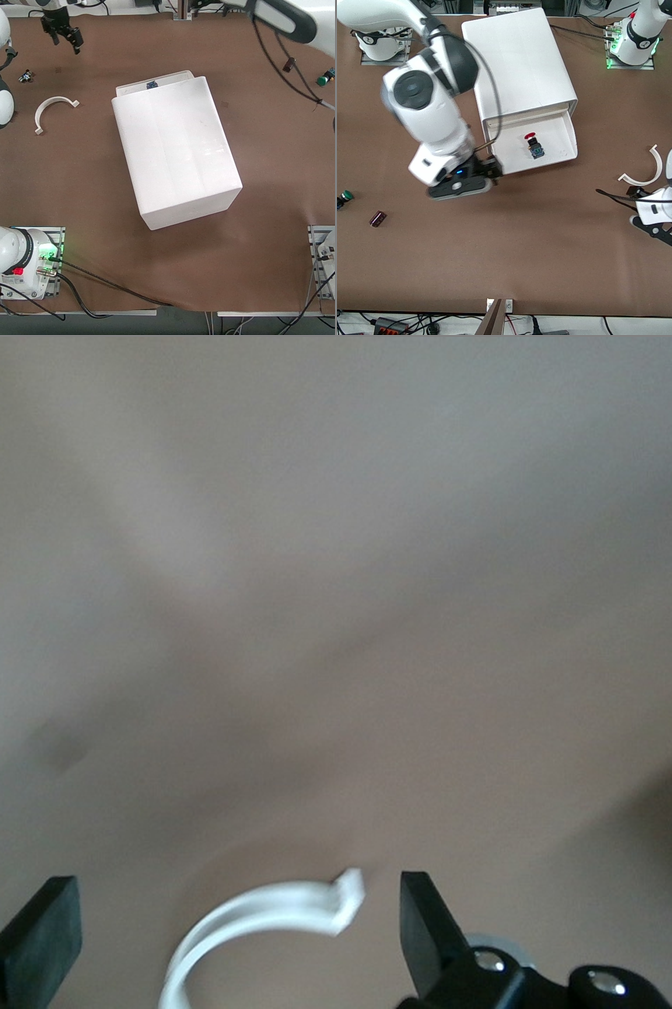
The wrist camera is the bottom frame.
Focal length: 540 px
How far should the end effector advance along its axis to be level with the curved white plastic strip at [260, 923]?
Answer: 0.15 m.
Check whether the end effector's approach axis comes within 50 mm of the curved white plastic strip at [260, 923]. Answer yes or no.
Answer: No.
